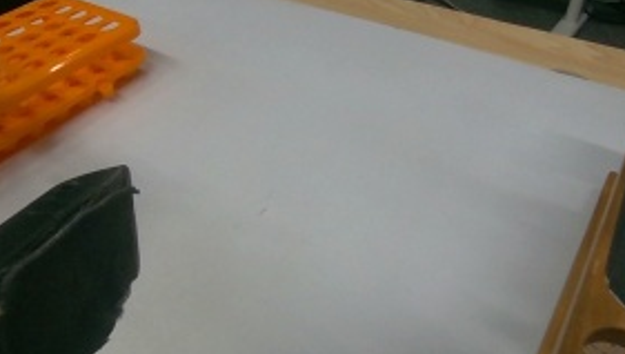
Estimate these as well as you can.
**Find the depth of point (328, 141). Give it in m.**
0.341 metres

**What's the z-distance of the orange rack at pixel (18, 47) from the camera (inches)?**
14.8 inches

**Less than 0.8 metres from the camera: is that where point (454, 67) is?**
yes

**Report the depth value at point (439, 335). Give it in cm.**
23.4 centimetres

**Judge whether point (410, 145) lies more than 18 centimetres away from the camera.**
yes

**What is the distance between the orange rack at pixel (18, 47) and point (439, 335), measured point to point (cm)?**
36.8 centimetres

